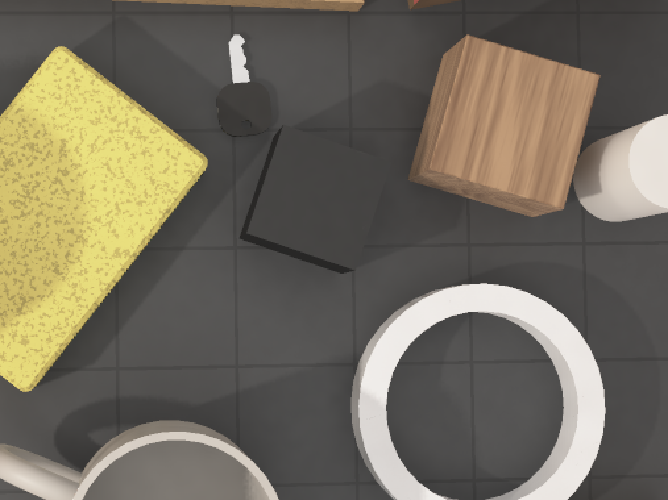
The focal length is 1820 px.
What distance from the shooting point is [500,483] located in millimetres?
737

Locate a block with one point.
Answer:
(503, 126)

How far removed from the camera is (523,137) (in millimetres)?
690

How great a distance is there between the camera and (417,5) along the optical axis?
73.3 cm

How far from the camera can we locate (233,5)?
2.404 feet

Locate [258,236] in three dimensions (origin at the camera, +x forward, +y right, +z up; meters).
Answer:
(0.686, -0.028, 0.005)

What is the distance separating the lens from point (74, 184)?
69.2cm

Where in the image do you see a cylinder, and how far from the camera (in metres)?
[648, 169], 0.666 metres

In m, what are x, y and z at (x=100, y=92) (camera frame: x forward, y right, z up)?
(0.694, -0.089, 0.060)

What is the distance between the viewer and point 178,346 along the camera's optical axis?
0.724m

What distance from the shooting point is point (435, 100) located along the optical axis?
724mm

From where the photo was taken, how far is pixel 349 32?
0.738m
